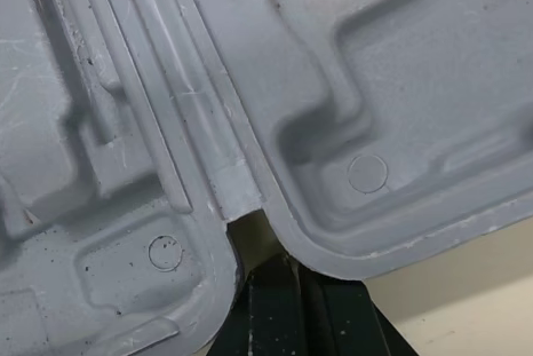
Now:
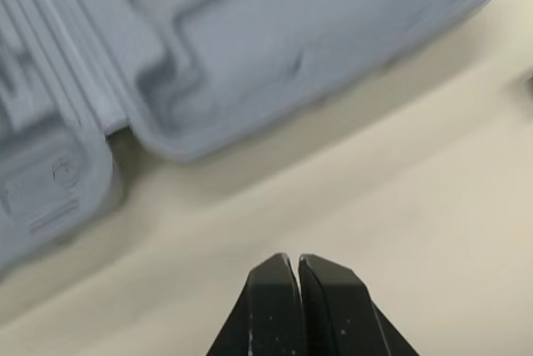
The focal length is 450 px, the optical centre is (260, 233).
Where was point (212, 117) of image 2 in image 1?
[384, 189]
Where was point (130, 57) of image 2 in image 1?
[270, 103]
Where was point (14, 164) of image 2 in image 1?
[99, 234]
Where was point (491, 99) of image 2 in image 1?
out of view
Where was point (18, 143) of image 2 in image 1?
[106, 209]
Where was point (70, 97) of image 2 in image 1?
[178, 161]
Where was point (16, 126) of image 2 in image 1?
[103, 188]
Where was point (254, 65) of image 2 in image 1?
[459, 110]
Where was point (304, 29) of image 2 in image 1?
out of view
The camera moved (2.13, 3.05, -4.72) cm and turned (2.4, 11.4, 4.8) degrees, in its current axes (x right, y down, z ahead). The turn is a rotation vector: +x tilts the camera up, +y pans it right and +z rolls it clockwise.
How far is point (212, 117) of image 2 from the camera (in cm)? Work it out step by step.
Match in image 1: (384, 189)
Lens distortion: small
Without the rotation = (384, 189) rotated by (-2.4, -11.4, -4.8) degrees = (288, 203)
Shift in y = 203 − 117 = 86 px
Pixels from centre = 203 − 233 = -30 px
Depth = (focal length × move down − pixels from centre × move ahead) ÷ shift = (450 × 3.05 − (-30) × (-4.72)) ÷ 86 = (1372.5 − 141.6) ÷ 86 = 1230.9 ÷ 86 = 14.3 cm
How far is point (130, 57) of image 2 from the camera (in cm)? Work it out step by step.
Match in image 1: (270, 103)
Lens distortion: small
Without the rotation = (270, 103) rotated by (-2.4, -11.4, -4.8) degrees = (170, 125)
Shift in y = 125 − 57 = 68 px
Pixels from centre = 125 − 233 = -108 px
Depth = (focal length × move down − pixels from centre × move ahead) ÷ shift = (450 × 3.05 − (-108) × (-4.72)) ÷ 68 = (1372.5 − 509.76) ÷ 68 = 862.74 ÷ 68 = 12.7 cm
